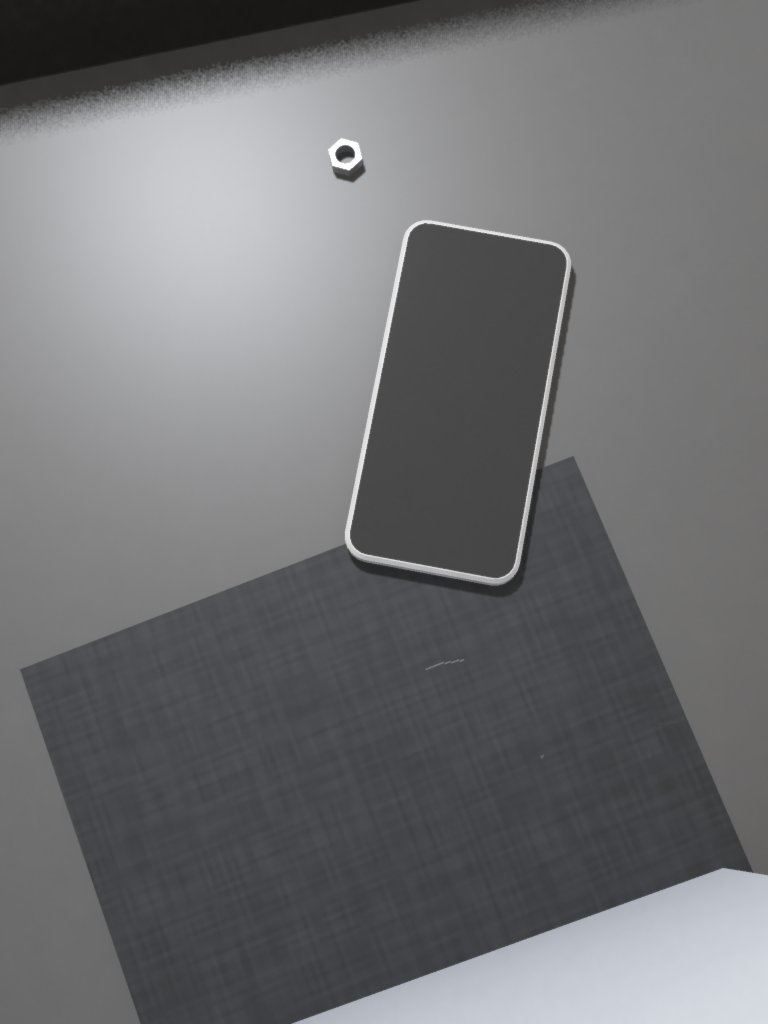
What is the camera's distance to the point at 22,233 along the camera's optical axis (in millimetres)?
619

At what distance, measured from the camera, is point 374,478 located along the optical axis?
0.587m

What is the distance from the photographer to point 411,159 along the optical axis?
0.625 meters

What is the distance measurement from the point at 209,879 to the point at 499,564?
0.549ft

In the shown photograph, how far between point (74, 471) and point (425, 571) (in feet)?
0.494

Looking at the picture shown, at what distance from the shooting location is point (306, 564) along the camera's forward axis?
1.930 feet

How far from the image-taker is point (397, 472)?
58.7 centimetres

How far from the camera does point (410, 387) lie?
0.595 m

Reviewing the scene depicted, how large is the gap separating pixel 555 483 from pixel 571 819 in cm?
13.5

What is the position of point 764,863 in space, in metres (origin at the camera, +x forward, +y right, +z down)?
(0.564, 0.148, 0.137)

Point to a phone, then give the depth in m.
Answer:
[459,403], 0.593 m

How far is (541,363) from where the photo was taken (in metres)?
0.596

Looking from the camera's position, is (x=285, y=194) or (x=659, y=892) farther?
(x=285, y=194)

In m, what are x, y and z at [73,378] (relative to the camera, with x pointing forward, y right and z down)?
(0.606, -0.130, -0.056)

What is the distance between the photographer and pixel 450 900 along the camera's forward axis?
0.561 m

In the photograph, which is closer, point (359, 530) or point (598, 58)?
point (359, 530)

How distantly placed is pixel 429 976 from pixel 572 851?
0.073m
